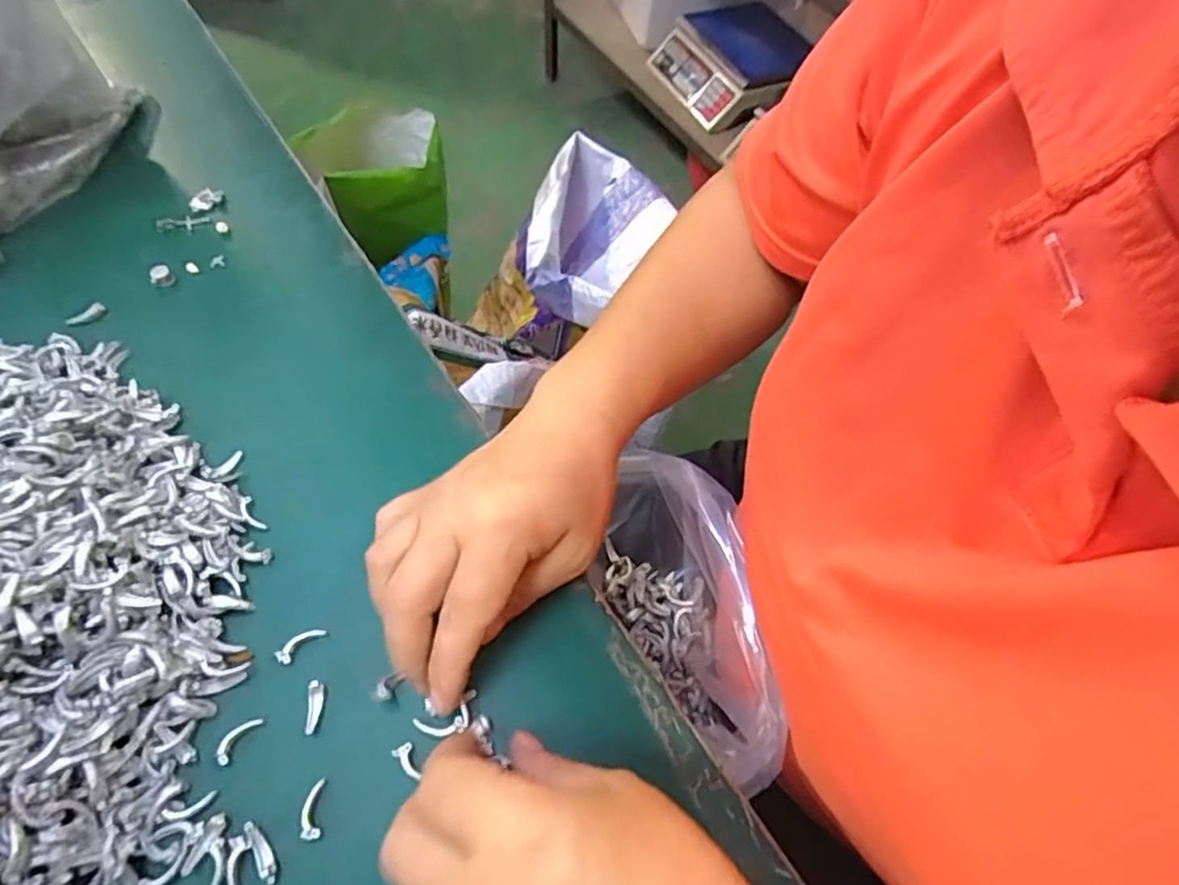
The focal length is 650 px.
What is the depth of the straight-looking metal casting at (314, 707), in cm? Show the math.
Edge pixels: (315, 679), (311, 736)
Physical size ~ 2.3 cm
Apparent size = sqrt((315 - 311)**2 + (736 - 679)**2) = 57 px
Depth = focal length * physical size / apparent size = 650 * 2.3 / 57 = 26.2 cm
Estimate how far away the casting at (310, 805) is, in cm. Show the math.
Edge pixels: (320, 778), (314, 841)
Physical size ~ 2.4 cm
Apparent size = sqrt((320 - 314)**2 + (841 - 778)**2) = 63 px
Depth = focal length * physical size / apparent size = 650 * 2.4 / 63 = 24.8 cm
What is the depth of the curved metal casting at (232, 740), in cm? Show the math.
Edge pixels: (260, 717), (218, 765)
Physical size ~ 2.5 cm
Apparent size = sqrt((260 - 218)**2 + (765 - 717)**2) = 64 px
Depth = focal length * physical size / apparent size = 650 * 2.5 / 64 = 25.4 cm
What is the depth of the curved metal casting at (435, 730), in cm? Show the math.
Edge pixels: (416, 728), (466, 725)
Physical size ~ 2.0 cm
Apparent size = sqrt((466 - 416)**2 + (728 - 725)**2) = 50 px
Depth = focal length * physical size / apparent size = 650 * 2.0 / 50 = 26.0 cm
